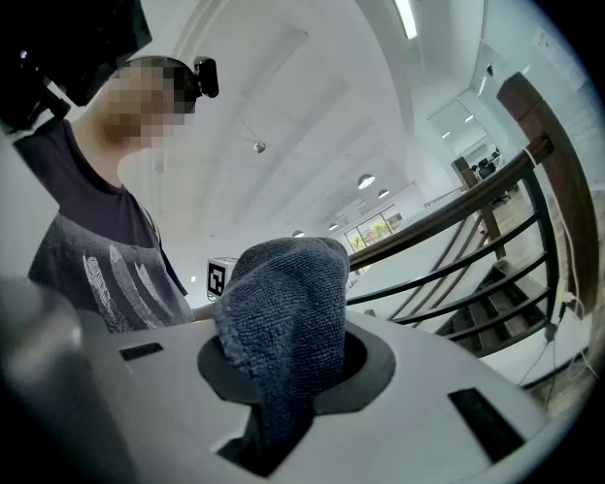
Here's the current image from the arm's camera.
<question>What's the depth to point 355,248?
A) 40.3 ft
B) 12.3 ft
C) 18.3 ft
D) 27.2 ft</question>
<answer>D) 27.2 ft</answer>
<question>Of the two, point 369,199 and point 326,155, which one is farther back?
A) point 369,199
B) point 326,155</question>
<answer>A) point 369,199</answer>
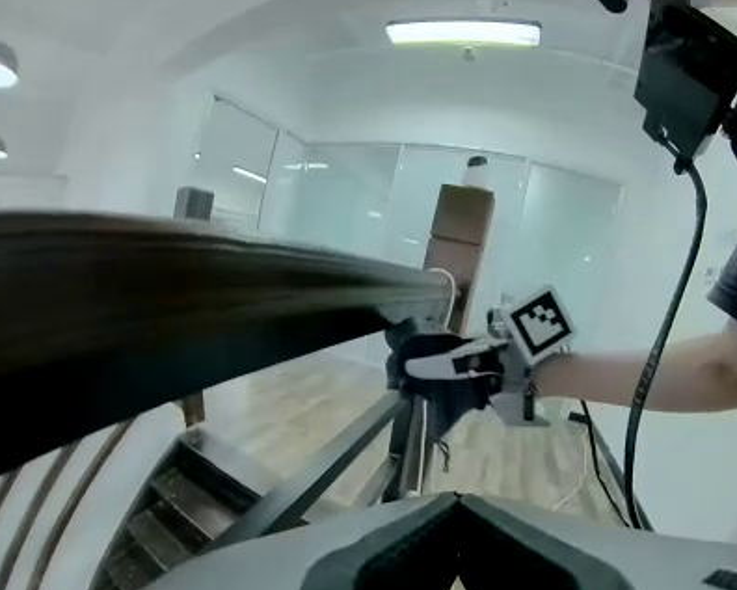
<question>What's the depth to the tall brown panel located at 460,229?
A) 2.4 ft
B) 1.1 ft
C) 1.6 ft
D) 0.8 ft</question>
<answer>A) 2.4 ft</answer>
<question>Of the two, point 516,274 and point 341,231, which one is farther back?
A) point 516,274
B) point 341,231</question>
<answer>B) point 341,231</answer>
